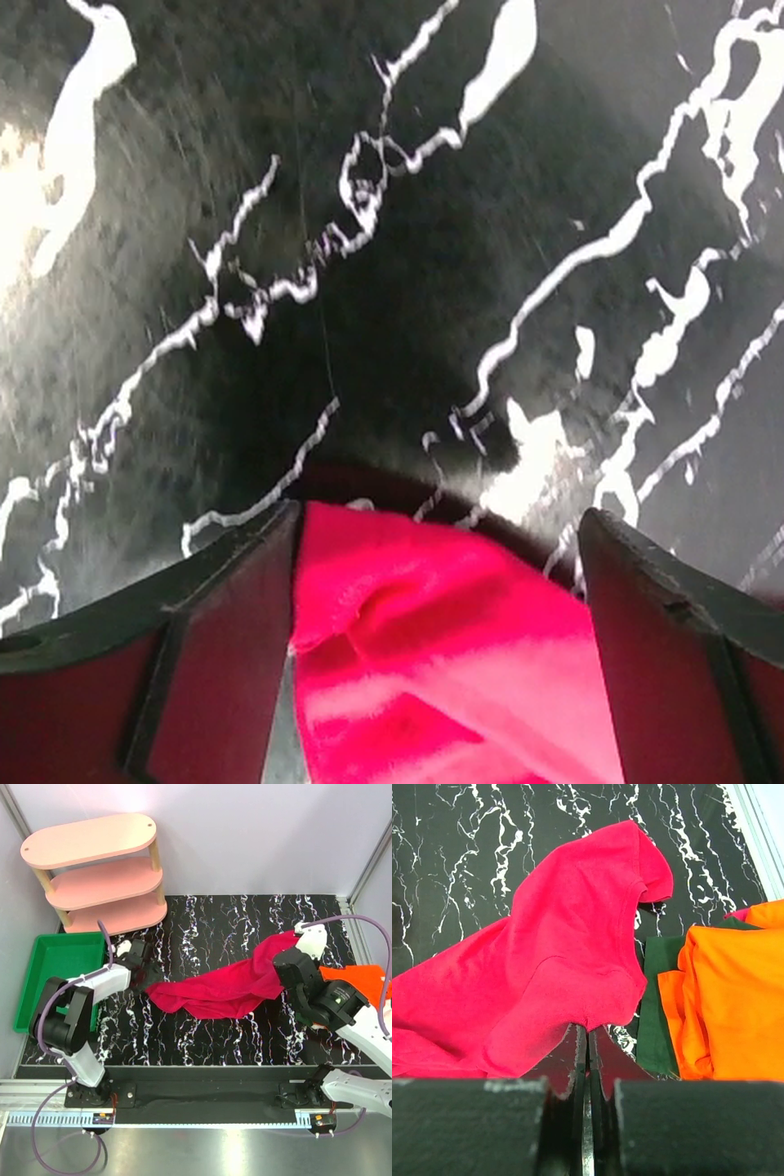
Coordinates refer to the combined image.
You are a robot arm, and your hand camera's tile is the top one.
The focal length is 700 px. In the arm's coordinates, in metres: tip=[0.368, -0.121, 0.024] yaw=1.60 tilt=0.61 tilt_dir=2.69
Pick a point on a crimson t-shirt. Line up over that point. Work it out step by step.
Crimson t-shirt: pixel (430, 702)
Where the gripper would land: (426, 507)
Gap right in the picture ≈ -0.002 m
Gap up in the picture ≈ -0.042 m
Picture right, in the arm's axes = (cos(yaw), sin(yaw)) = (cos(1.60), sin(1.60)) = (-0.029, 1.000)
Picture up, in the arm's axes = (-sin(yaw), cos(yaw)) = (-1.000, -0.029)
Move = gap right · picture right + gap up · picture up = -0.002 · (-0.029, 1.000) + (-0.042) · (-1.000, -0.029) = (0.042, -0.001) m
Goal = tip + move = (0.368, -0.121) + (0.042, -0.001) = (0.410, -0.122) m
Length of the move = √(0.042² + (-0.001)²) = 0.042 m
Lined up already (within 0.02 m)? 0.042 ≥ 0.02, so no
